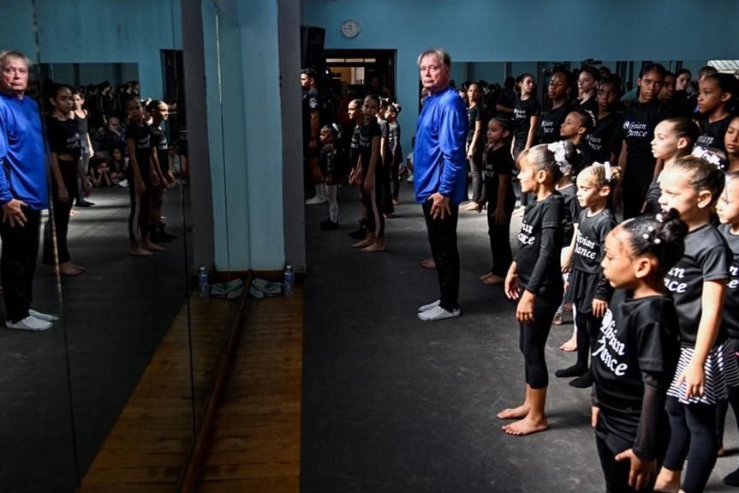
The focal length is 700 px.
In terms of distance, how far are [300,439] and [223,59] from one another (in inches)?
100

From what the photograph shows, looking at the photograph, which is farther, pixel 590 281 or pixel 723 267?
pixel 590 281

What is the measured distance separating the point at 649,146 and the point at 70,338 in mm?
5045

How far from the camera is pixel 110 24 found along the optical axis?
1796 millimetres

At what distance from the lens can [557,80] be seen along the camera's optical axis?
6.13 meters

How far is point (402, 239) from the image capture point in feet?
23.9

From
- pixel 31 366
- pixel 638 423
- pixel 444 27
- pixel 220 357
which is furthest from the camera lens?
pixel 444 27

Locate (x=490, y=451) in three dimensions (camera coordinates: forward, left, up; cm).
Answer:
(311, -53, -91)

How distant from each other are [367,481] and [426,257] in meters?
3.79

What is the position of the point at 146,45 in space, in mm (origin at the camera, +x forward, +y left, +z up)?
(2208, 712, 641)

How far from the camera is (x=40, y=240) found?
1309 millimetres

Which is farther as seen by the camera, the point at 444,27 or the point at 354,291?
the point at 444,27

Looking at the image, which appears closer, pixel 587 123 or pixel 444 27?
pixel 587 123

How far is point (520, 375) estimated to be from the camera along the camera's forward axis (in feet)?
12.9

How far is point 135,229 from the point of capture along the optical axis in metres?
2.21

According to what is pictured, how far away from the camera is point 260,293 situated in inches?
210

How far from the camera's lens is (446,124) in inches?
175

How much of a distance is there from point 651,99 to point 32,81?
5.15m

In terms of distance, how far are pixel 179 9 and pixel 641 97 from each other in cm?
404

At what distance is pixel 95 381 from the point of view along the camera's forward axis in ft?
5.53

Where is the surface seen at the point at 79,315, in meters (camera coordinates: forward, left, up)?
(1.56, 0.65, -0.16)

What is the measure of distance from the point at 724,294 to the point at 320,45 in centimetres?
802

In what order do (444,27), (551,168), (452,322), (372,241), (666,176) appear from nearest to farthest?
(666,176) < (551,168) < (452,322) < (372,241) < (444,27)
